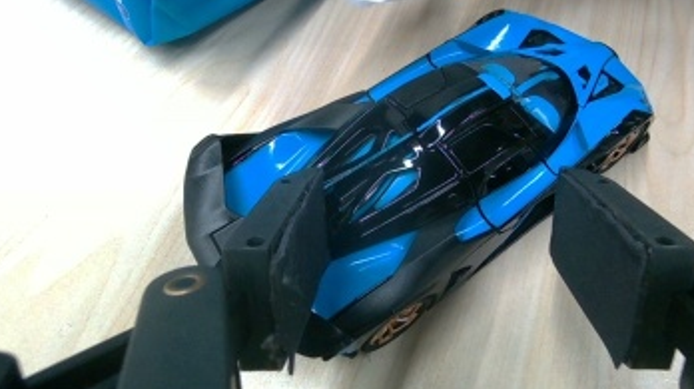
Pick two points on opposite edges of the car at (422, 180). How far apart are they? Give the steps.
True size ≈ 6.4 cm
Edge pixels: (380, 83), (466, 280)
Size in pixels = sqrt((466 - 380)^2 + (280 - 83)^2) = 215 px
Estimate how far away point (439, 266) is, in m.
0.105
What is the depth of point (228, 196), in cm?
10.4
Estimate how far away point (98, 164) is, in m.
0.152
